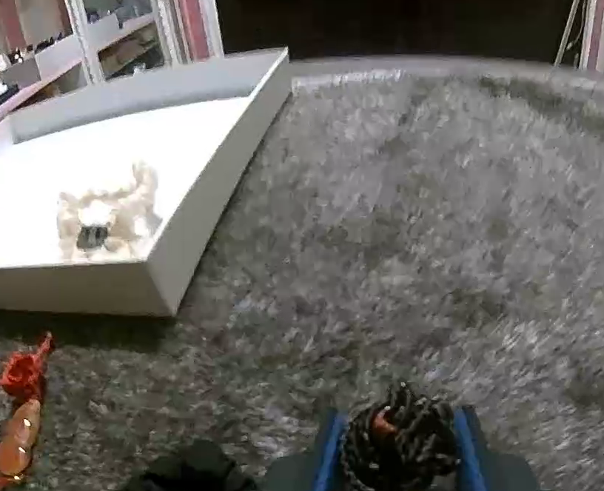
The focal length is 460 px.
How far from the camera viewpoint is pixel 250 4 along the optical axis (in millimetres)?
1679

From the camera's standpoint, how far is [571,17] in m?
1.356

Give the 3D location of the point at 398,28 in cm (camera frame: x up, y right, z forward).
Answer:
(85.4, 33.5, 161.1)

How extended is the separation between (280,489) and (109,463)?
0.093m

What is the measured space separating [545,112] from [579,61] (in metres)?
1.621

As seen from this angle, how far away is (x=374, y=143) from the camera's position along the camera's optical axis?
0.272m

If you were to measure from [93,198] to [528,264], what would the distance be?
0.222 m

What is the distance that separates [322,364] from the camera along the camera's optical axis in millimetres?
156

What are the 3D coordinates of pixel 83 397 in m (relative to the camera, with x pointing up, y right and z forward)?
(-0.057, -0.092, 0.165)

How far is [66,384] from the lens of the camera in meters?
0.171

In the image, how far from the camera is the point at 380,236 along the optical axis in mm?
203

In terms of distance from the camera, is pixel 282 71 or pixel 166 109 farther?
pixel 166 109

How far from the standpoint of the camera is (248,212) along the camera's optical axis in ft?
0.778

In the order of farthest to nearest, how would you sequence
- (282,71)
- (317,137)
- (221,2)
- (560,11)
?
(221,2)
(560,11)
(282,71)
(317,137)

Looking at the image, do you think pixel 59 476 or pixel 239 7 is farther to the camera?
pixel 239 7

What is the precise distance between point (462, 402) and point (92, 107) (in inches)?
16.52

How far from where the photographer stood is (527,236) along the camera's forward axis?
0.186 meters

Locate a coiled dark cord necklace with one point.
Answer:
(399,455)
